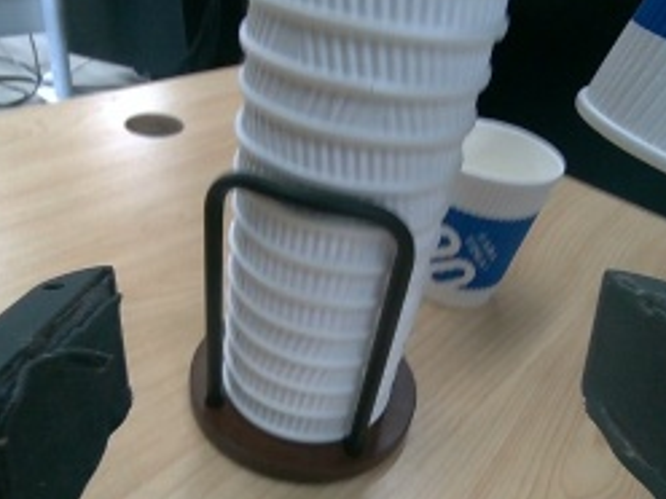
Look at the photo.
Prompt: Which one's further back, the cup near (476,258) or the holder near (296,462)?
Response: The cup

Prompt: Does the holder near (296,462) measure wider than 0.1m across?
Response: No

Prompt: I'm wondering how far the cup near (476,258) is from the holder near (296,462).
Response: Approximately 16.0cm

